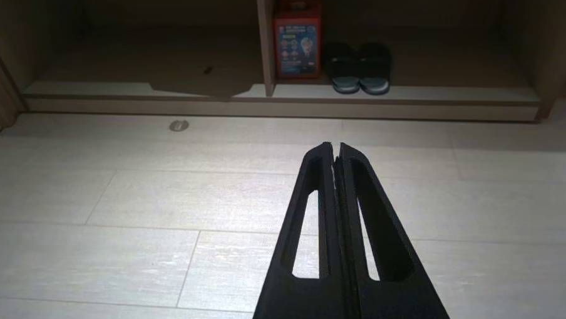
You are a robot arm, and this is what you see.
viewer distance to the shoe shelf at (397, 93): 1.21 meters
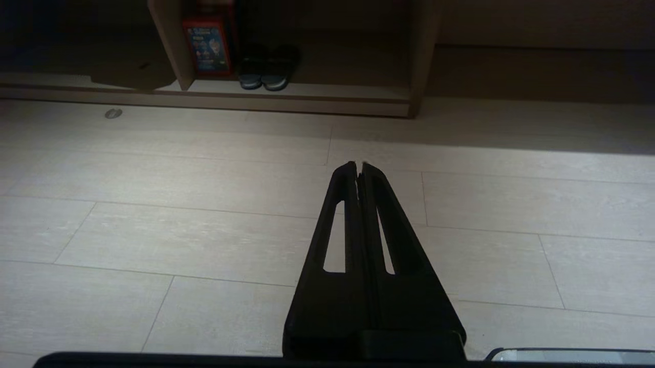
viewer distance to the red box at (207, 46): 1.14 meters
